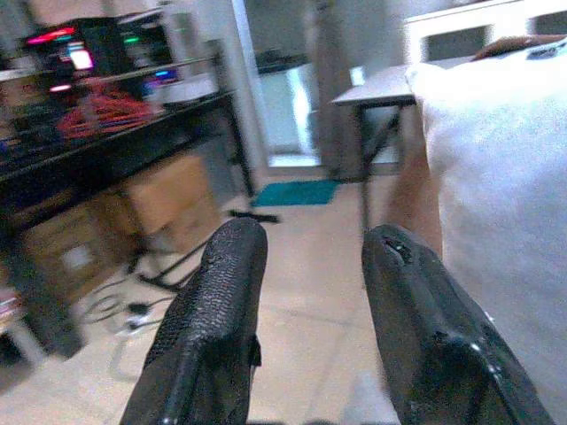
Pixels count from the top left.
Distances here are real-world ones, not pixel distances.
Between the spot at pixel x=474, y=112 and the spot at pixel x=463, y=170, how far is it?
3.6 cm
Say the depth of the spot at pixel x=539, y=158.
19.9 cm
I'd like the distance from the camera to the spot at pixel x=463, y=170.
23.1 cm
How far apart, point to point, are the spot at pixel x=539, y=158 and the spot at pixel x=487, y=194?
3.3 cm
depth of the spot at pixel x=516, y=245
22.2 cm
